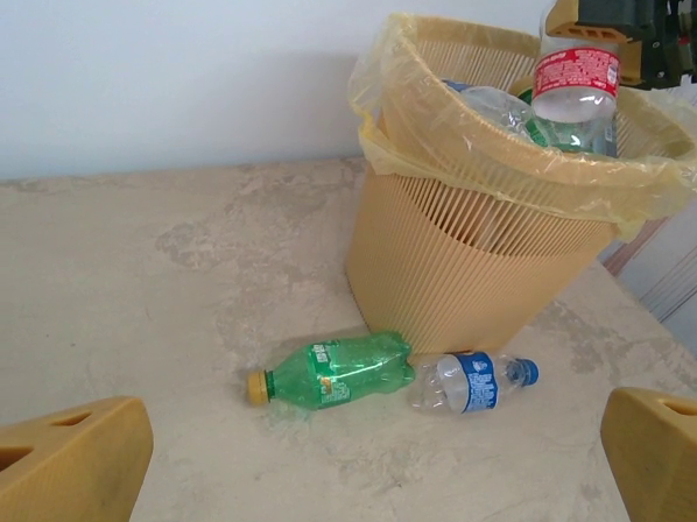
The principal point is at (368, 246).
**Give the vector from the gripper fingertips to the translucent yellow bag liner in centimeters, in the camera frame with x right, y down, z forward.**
(4.8, -11.1, 23.0)

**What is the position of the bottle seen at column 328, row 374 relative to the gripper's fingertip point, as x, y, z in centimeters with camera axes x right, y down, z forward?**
(-3.8, 8.4, 32.6)

